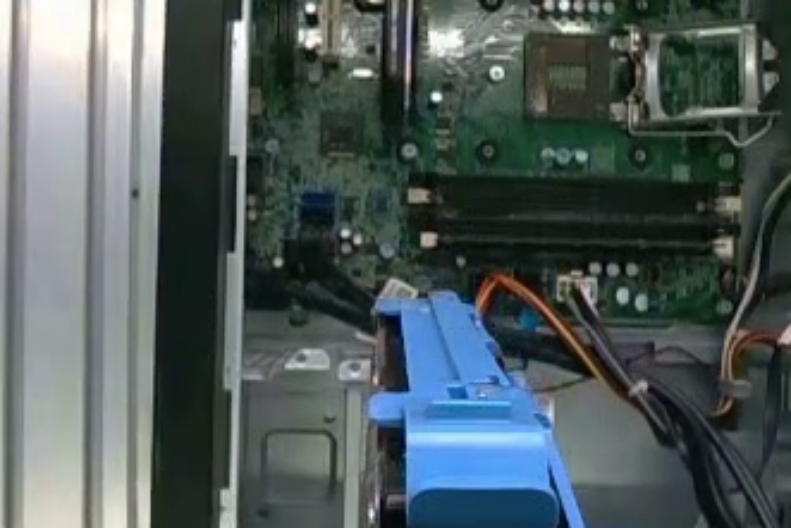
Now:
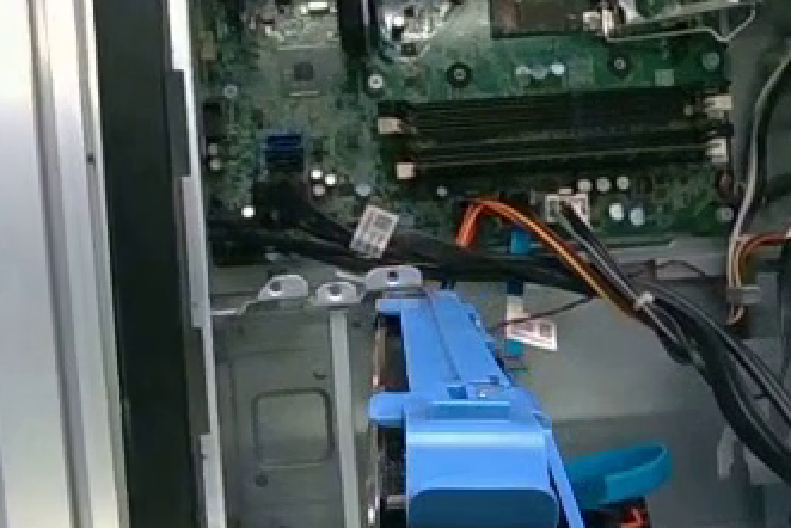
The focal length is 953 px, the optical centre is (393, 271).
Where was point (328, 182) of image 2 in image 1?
[355, 242]
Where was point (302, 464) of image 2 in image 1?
[304, 500]
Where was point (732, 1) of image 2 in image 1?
[751, 110]
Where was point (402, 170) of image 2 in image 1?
[426, 239]
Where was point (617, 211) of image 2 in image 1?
[623, 295]
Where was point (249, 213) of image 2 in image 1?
[279, 263]
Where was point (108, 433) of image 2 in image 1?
[125, 452]
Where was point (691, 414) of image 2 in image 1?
[673, 494]
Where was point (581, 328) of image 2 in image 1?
[578, 406]
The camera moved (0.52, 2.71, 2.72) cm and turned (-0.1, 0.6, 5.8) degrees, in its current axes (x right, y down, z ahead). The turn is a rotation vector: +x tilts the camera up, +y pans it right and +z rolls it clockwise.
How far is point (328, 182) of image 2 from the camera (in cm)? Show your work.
Match in image 1: (355, 242)
Lens distortion: small
Corrected for the turn = (355, 242) rotated by (0.1, -0.6, -5.8) degrees = (342, 245)
Shift in y = 245 - 182 = 63 px
Pixels from centre = 245 - 271 = -26 px
Depth = (focal length × move down - pixels from centre × move ahead) / shift = (953 × 2.71 - (-26) × 2.72) / 63 = (2582.63 - (-70.72)) / 63 = 2653.35 / 63 = 42.1 cm
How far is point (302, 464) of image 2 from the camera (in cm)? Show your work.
Match in image 1: (304, 500)
Lens distortion: small
Corrected for the turn = (304, 500) rotated by (0.1, -0.6, -5.8) degrees = (318, 507)
Shift in y = 507 - 464 = 43 px
Pixels from centre = 507 - 271 = 236 px
Depth = (focal length × move down - pixels from centre × move ahead) / shift = (953 × 2.71 - 236 × 2.72) / 43 = (2582.63 - 641.92) / 43 = 1940.71 / 43 = 45.1 cm
